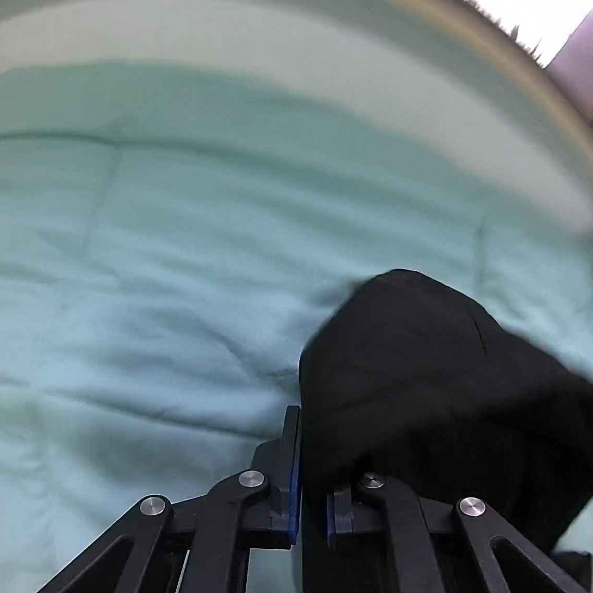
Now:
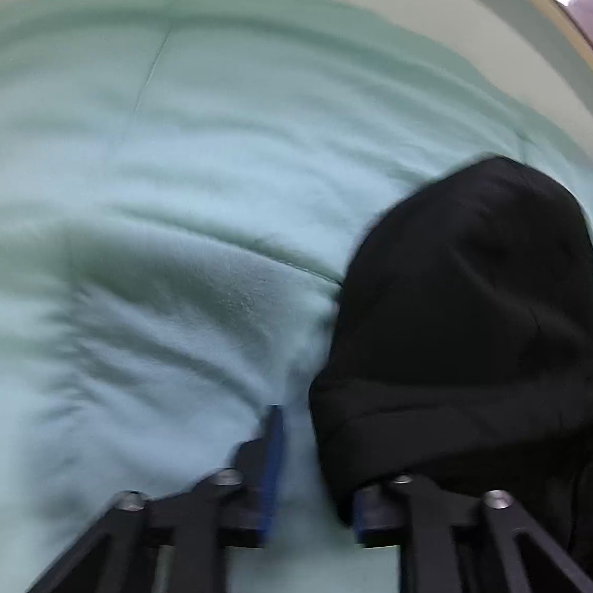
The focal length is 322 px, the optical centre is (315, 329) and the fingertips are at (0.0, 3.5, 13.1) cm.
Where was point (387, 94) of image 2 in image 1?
[326, 219]
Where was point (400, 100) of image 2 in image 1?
[339, 222]
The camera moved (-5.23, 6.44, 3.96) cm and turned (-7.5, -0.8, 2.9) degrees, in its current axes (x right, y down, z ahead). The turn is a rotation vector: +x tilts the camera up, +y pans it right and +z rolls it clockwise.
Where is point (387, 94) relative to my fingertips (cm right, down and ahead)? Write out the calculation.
Match in image 1: (326, 219)
Lens distortion: too large to triangulate
Estimated depth ≈ 20.3 cm
Right of the camera ≈ 5.8 cm
Down from the camera ≈ -18.9 cm
From the fingertips = (right, down, depth) - fingertips = (5.8, -18.9, 20.3) - (0.0, 3.5, 13.1) = (5.8, -22.4, 7.2) cm
Between the fingers? no
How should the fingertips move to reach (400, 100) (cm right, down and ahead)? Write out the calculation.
Match in image 1: (339, 222)
Lens distortion: too large to triangulate
Estimated depth ≈ 20.7 cm
Right of the camera ≈ 6.9 cm
Down from the camera ≈ -18.8 cm
From the fingertips = (right, down, depth) - fingertips = (6.9, -18.8, 20.7) - (0.0, 3.5, 13.1) = (6.9, -22.3, 7.6) cm
Between the fingers? no
